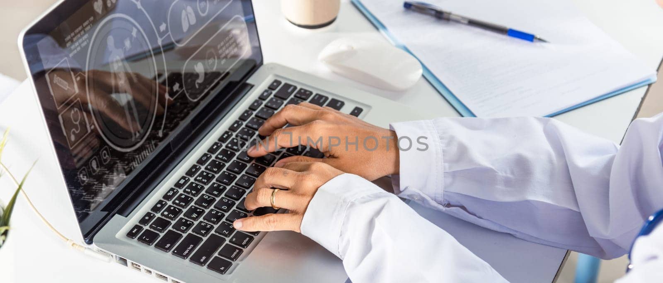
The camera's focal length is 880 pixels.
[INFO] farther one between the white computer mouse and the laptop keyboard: white computer mouse
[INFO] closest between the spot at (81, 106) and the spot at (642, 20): spot at (81, 106)
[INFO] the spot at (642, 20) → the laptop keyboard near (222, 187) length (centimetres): 60.9
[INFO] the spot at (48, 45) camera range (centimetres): 73.6
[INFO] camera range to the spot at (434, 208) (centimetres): 86.5
